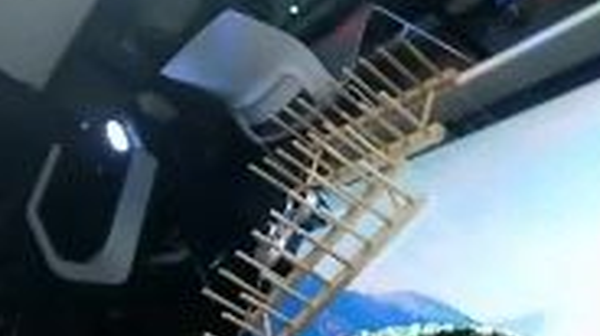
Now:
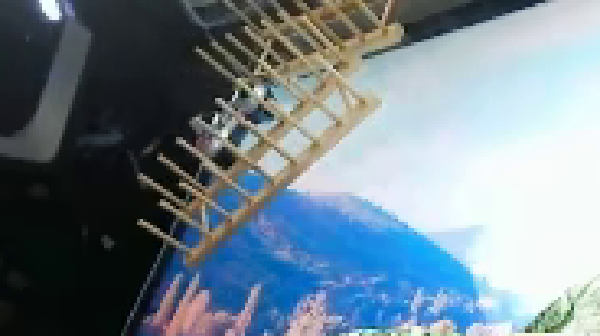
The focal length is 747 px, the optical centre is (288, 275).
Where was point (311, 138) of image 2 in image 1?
[363, 240]
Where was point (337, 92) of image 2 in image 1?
[386, 194]
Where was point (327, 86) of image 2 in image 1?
[376, 189]
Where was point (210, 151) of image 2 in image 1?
[269, 261]
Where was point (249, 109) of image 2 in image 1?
[303, 217]
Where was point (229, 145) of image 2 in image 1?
[287, 253]
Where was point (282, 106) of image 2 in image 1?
[333, 212]
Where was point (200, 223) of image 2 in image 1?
[263, 331]
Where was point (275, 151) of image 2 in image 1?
[330, 256]
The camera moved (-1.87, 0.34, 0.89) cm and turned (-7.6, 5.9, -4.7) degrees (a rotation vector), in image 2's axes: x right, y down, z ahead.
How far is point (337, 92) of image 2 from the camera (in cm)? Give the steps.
Match in image 1: (386, 194)
Lens distortion: small
Without the rotation = (386, 194) rotated by (7.6, -5.9, 4.7) degrees = (320, 98)
Disparity in x = 320 - 337 = -17 px
Pixels from centre = 320 - 288 = 32 px
Depth = (focal length · move right - pixels from centre · move ahead) / disparity = (747 · (-1.87) - 32 · 0.89) / (-17) = (-1396.89 - 28.48) / (-17) = -1425.37 / (-17) = 83.8 cm
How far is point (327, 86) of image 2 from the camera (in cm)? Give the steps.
Match in image 1: (376, 189)
Lens distortion: small
Without the rotation = (376, 189) rotated by (7.6, -5.9, 4.7) degrees = (311, 92)
Disparity in x = 311 - 327 = -16 px
Pixels from centre = 311 - 288 = 23 px
Depth = (focal length · move right - pixels from centre · move ahead) / disparity = (747 · (-1.87) - 23 · 0.89) / (-16) = (-1396.89 - 20.47) / (-16) = -1417.36 / (-16) = 88.6 cm
